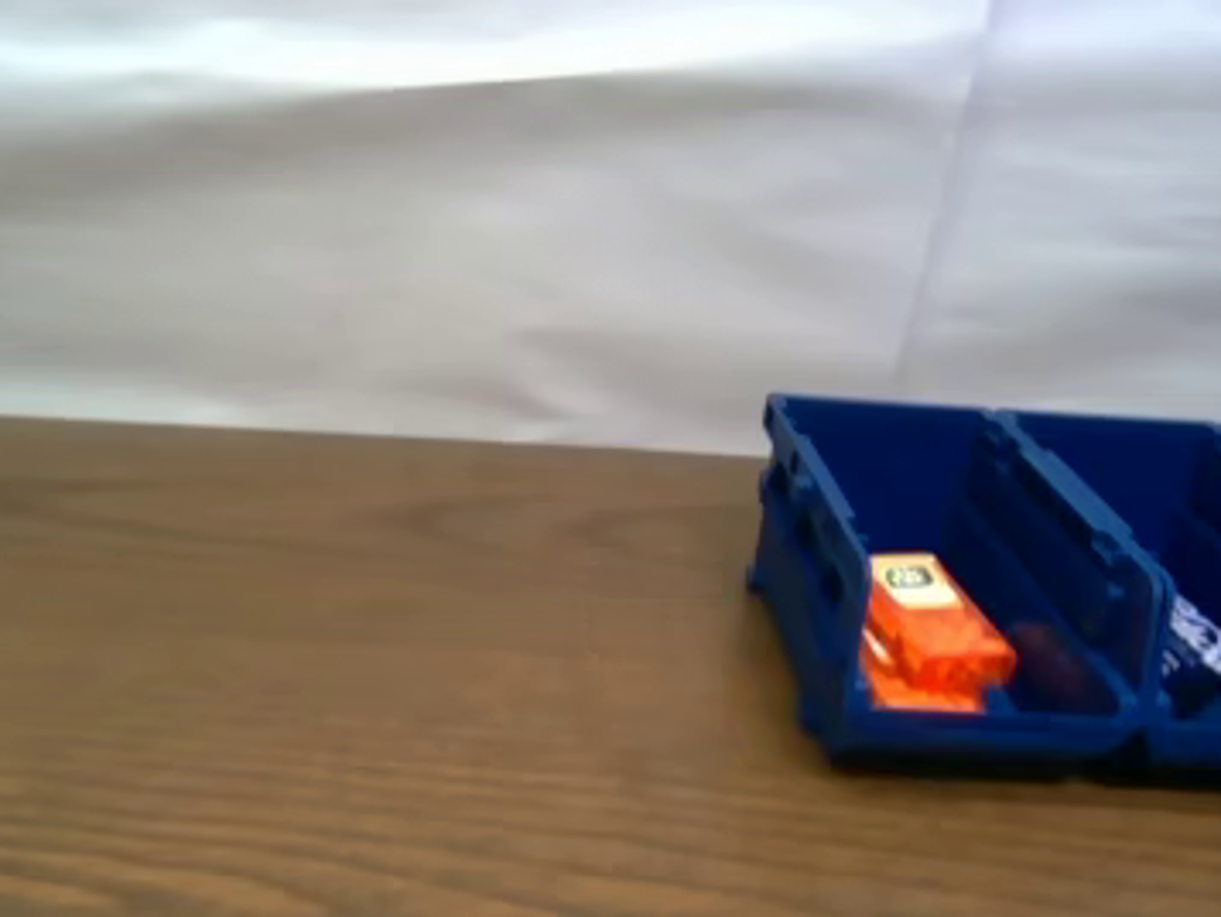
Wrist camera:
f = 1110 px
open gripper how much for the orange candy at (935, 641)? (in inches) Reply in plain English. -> To fit around the orange candy at (935, 641), the fingers should spread 1.8 in.
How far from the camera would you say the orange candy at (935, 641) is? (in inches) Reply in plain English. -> Along the camera's viewing axis, the orange candy at (935, 641) is 15.1 in out.
